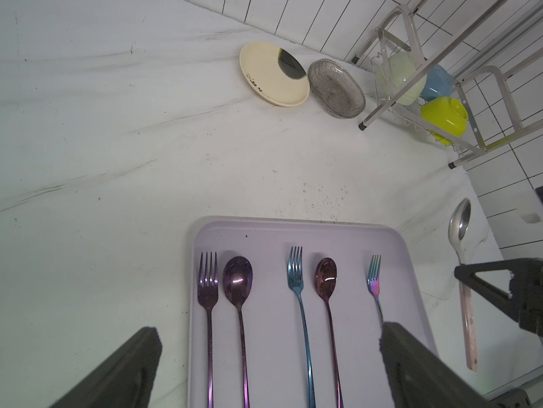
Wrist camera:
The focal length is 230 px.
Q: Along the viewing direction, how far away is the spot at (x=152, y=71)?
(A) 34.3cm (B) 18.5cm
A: (A) 34.3cm
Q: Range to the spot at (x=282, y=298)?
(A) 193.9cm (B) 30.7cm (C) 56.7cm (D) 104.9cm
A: (B) 30.7cm
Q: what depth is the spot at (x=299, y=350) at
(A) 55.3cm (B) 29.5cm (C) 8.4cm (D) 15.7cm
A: (B) 29.5cm
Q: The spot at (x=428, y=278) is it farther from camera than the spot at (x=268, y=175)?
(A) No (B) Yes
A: (B) Yes
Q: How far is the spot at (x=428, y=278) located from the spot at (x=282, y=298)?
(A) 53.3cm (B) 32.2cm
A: (B) 32.2cm
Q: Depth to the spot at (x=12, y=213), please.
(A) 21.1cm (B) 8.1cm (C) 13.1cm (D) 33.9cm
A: (A) 21.1cm
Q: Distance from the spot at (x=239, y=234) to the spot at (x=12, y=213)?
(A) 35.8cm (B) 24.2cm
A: (B) 24.2cm
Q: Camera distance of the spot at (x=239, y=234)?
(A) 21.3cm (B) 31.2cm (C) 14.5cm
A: (B) 31.2cm
